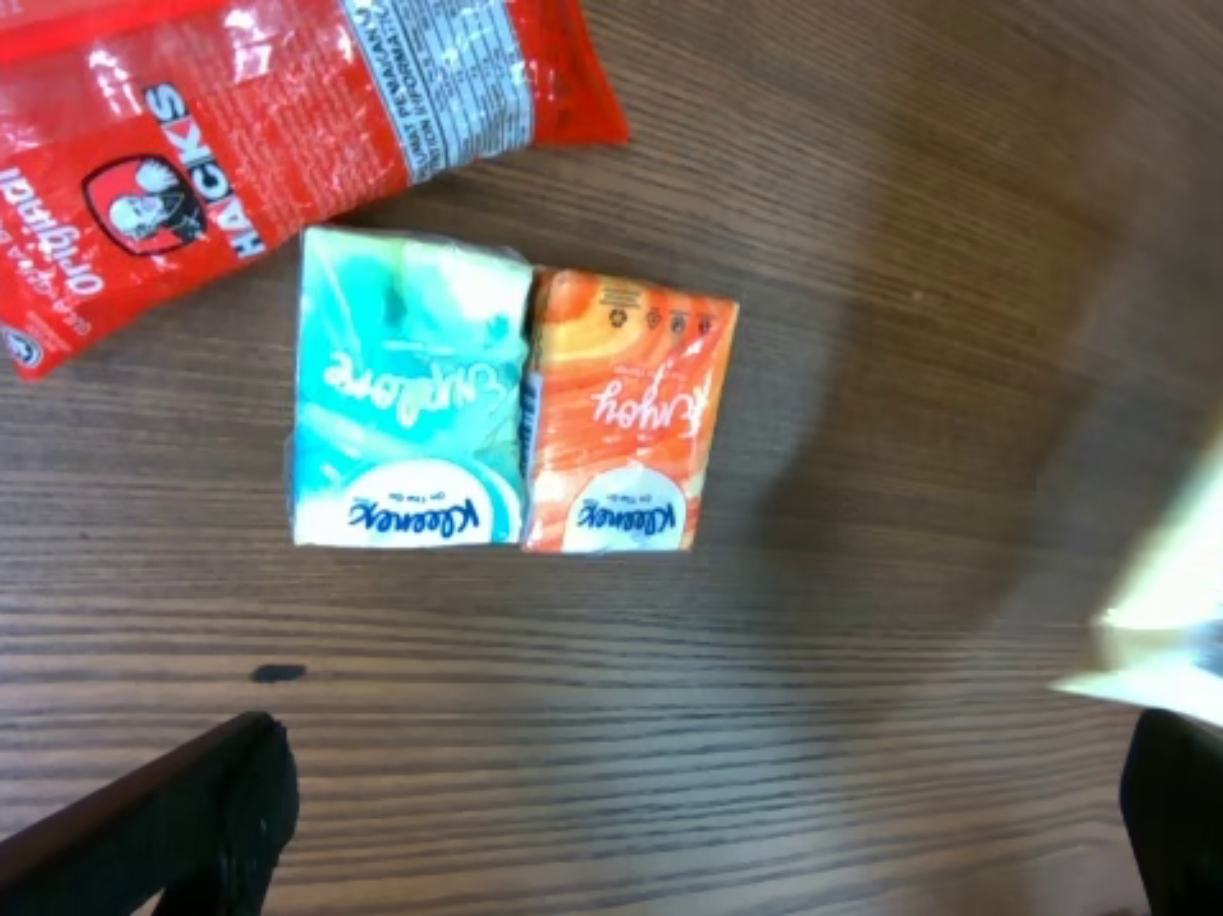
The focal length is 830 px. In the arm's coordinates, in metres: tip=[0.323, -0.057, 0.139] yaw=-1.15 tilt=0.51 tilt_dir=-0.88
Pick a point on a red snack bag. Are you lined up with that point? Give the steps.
Red snack bag: pixel (131, 136)
Going straight down, the gripper lands at: (465, 457)
Gap right in the picture ≈ -0.054 m
Gap up in the picture ≈ 0.070 m
Picture right, in the arm's axes = (cos(yaw), sin(yaw)) = (cos(-1.15), sin(-1.15)) = (0.408, -0.913)
Picture up, in the arm's axes = (-sin(yaw), cos(yaw)) = (0.913, 0.408)
Move = gap right × picture right + gap up × picture up = -0.054 × (0.408, -0.913) + 0.070 × (0.913, 0.408) = (0.042, 0.078) m
New position = tip + move = (0.323, -0.057) + (0.042, 0.078) = (0.365, 0.021) m
Length of the move = √(0.042² + 0.078²) = 0.089 m
Lined up (within 0.02 m)? 0.089 ≥ 0.02, so no
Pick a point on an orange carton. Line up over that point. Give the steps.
Orange carton: pixel (633, 341)
Going straight down, the gripper lands at: (465, 457)
Gap right in the picture ≈ 0.046 m
Gap up in the picture ≈ 0.023 m
Picture right, in the arm's axes = (cos(yaw), sin(yaw)) = (cos(-1.15), sin(-1.15)) = (0.408, -0.913)
Picture up, in the arm's axes = (-sin(yaw), cos(yaw)) = (0.913, 0.408)
Move = gap right × picture right + gap up × picture up = 0.046 × (0.408, -0.913) + 0.023 × (0.913, 0.408) = (0.040, -0.033) m
New position = tip + move = (0.323, -0.057) + (0.040, -0.033) = (0.363, -0.090) m
Length of the move = √(0.040² + (-0.033)²) = 0.052 m
Lined up before moving (within 0.02 m)? 0.052 ≥ 0.02, so no
